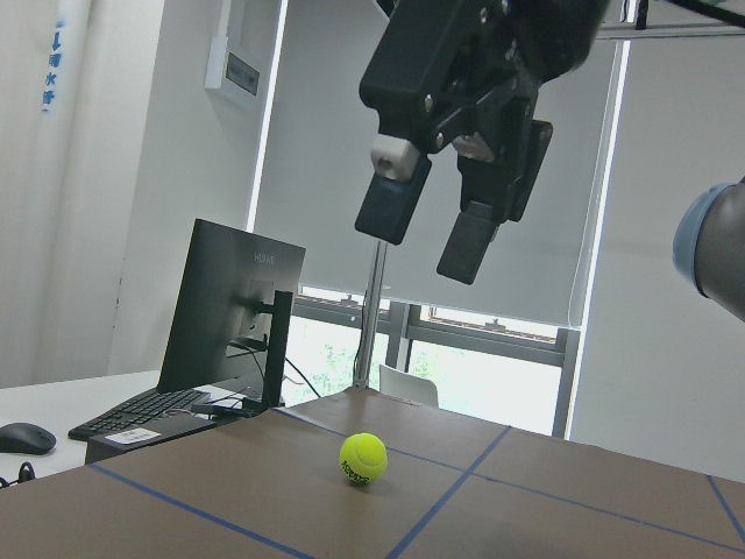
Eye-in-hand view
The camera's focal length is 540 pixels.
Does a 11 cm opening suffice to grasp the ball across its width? yep
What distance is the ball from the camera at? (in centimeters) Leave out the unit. 74.8
